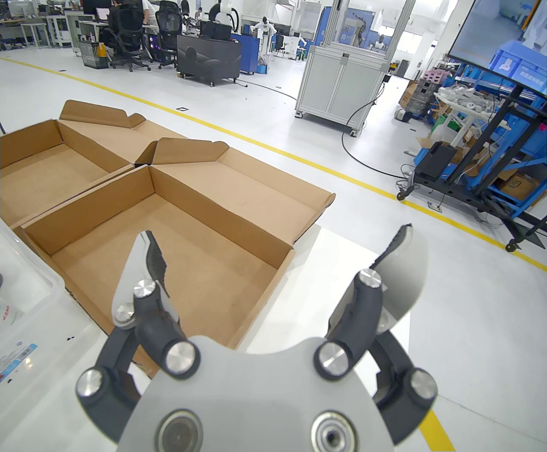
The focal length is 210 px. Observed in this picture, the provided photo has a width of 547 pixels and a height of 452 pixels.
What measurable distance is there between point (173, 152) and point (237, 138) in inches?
70.12

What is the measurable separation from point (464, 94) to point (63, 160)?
9.160ft

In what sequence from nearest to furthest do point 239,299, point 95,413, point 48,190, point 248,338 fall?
point 95,413 < point 248,338 < point 239,299 < point 48,190

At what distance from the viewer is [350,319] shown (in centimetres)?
7.2

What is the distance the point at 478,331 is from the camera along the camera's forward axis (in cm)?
96.5

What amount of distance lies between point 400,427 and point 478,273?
187.6 cm

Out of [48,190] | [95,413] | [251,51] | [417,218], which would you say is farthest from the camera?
[251,51]

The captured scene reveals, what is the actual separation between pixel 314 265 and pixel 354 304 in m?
0.304

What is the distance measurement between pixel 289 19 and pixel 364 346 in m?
8.731

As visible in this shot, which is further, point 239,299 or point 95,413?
point 239,299

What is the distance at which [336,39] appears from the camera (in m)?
2.362

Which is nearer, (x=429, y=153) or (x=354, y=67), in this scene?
(x=429, y=153)

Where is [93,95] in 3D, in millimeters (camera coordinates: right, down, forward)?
(-2099, -1487, 2344)

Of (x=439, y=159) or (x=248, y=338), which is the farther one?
(x=439, y=159)

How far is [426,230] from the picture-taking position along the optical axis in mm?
1497

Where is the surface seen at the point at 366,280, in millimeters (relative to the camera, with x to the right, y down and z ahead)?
(41, 26, 82)

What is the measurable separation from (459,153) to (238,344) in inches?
101.08

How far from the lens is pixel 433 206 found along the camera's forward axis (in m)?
1.758

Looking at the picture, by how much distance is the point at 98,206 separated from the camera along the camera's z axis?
0.344m

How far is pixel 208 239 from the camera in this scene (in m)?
0.375

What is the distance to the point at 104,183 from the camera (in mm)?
342

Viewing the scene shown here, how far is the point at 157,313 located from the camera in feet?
0.242

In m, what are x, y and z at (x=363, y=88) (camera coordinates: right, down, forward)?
(1.167, -1.558, 2.369)
